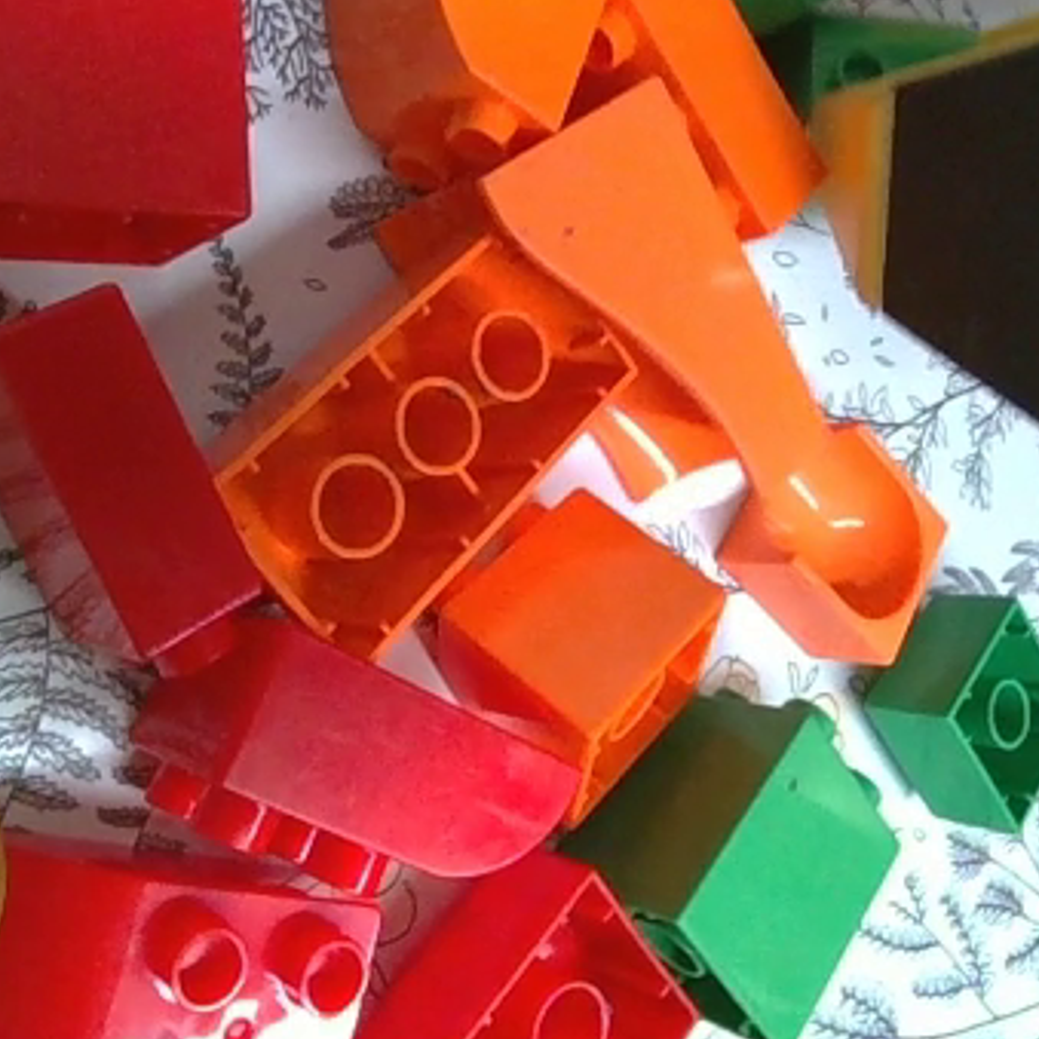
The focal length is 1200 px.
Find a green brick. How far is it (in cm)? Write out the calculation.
Pixel: (746, 865)
Endpoints: (648, 752), (848, 942)
Apparent size = √((848 - 648)² + (942 - 752)²) = 276 px
True size ≈ 4.1 cm
Depth = focal length · true size / apparent size = 1200 · 4.1 / 276 = 17.8 cm
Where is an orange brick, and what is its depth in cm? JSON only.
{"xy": [424, 452], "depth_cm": 16.2}
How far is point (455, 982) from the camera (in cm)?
15.8
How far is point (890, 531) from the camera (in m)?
0.22
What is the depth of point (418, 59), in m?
0.16
